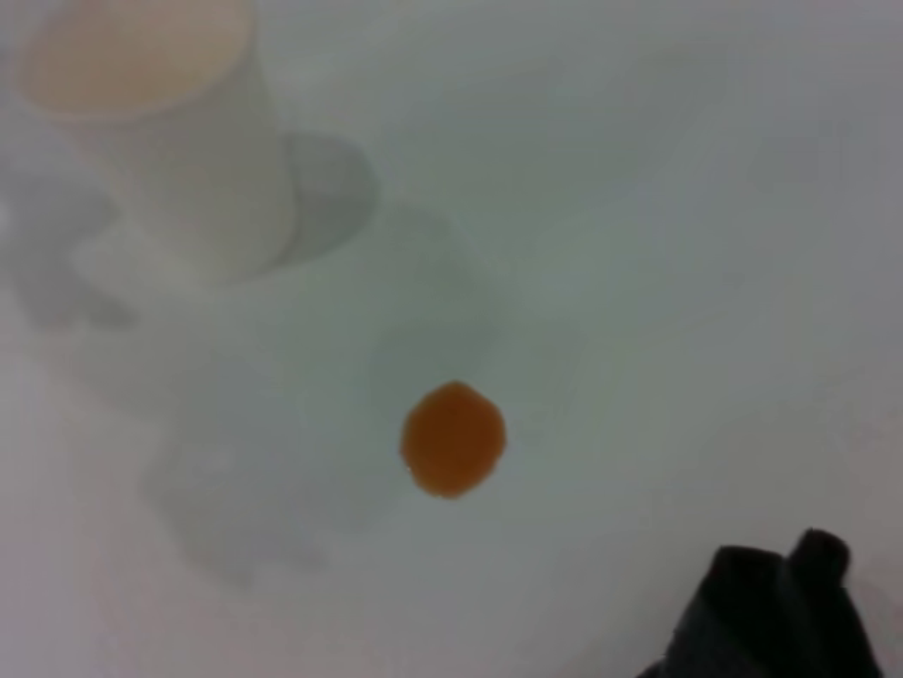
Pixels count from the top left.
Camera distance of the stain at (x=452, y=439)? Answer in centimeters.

26.2 cm

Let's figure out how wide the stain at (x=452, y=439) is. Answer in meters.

0.034 m

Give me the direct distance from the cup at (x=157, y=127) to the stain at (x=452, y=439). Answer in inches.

4.9 in

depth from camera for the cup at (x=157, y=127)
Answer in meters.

0.246 m

